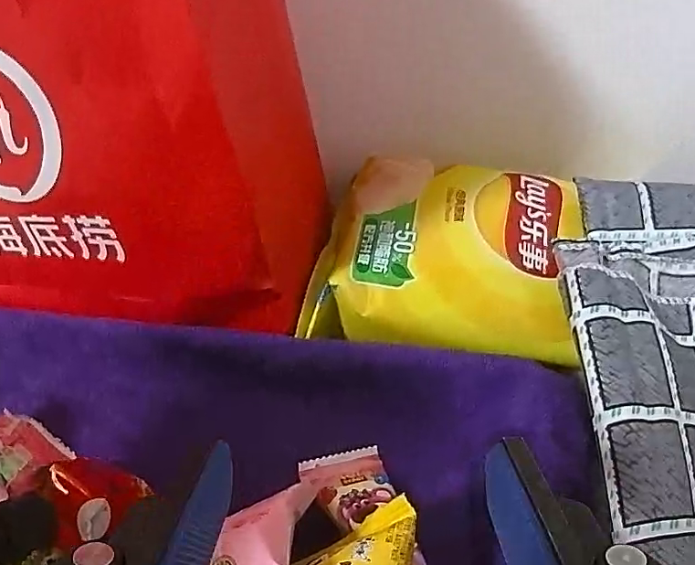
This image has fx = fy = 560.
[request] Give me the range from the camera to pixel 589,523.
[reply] 3.2 inches.
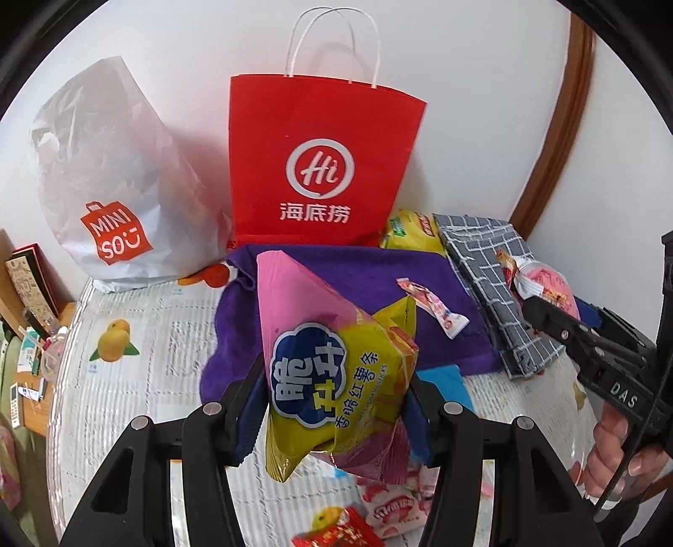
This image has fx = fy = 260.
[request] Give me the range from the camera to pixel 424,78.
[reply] 11.9 inches.
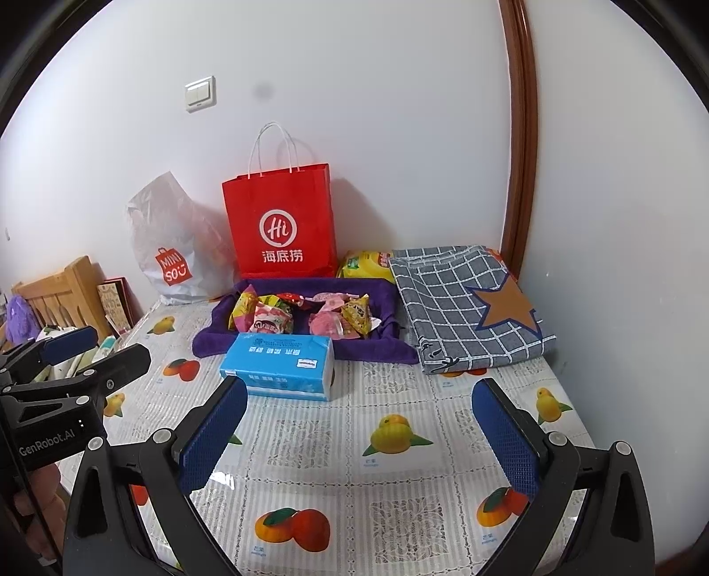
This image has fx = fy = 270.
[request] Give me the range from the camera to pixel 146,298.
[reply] 30.4 inches.
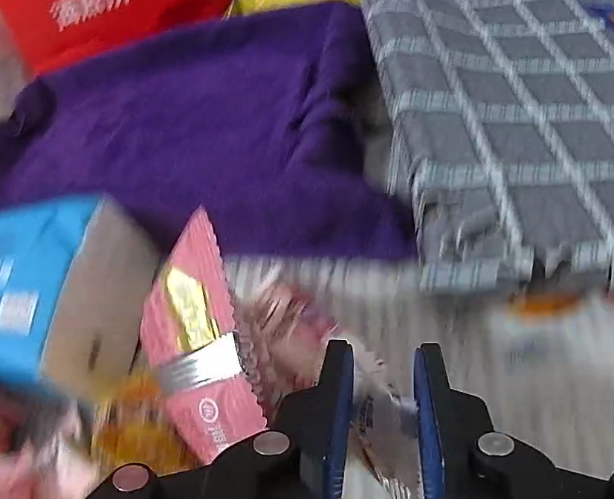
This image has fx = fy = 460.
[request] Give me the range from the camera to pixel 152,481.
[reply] 2.7 inches.
